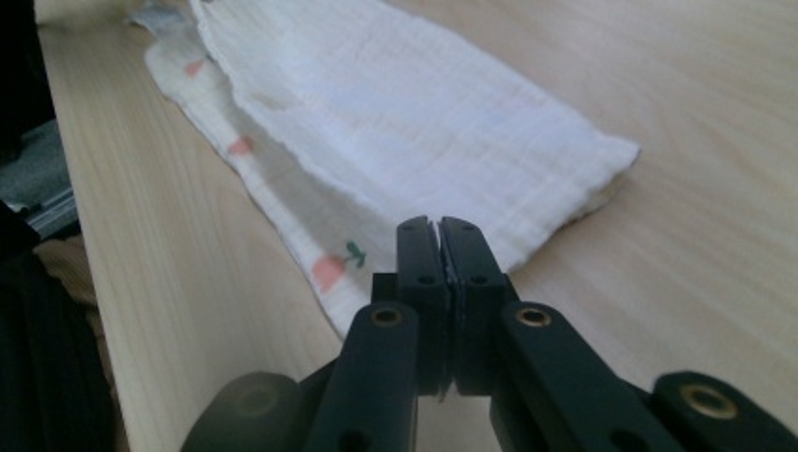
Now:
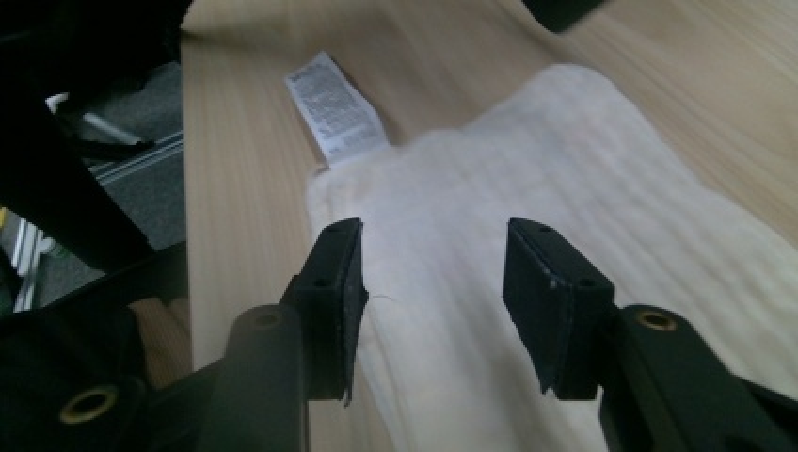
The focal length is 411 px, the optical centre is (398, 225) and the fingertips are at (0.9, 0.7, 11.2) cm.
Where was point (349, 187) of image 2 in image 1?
[179, 56]
